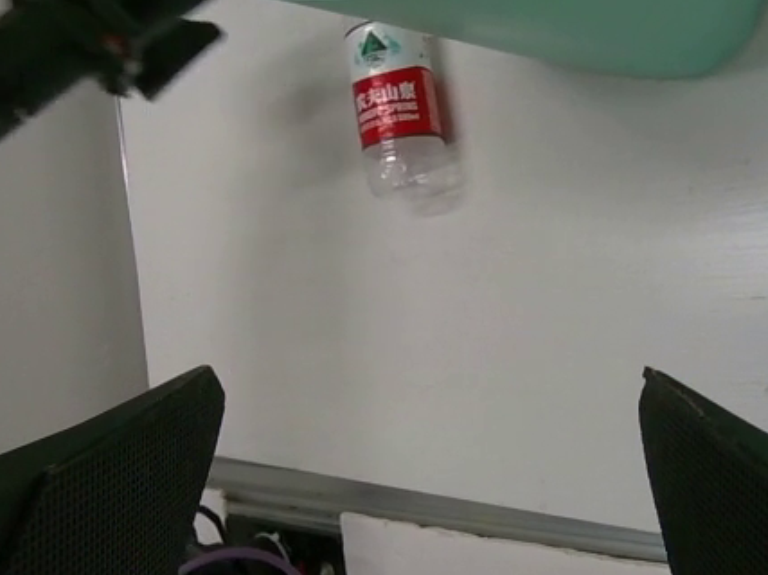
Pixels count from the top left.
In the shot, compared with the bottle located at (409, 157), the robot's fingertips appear lower.
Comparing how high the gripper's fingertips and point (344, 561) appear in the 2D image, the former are higher.
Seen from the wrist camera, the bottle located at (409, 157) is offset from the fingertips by 3 cm to the left.
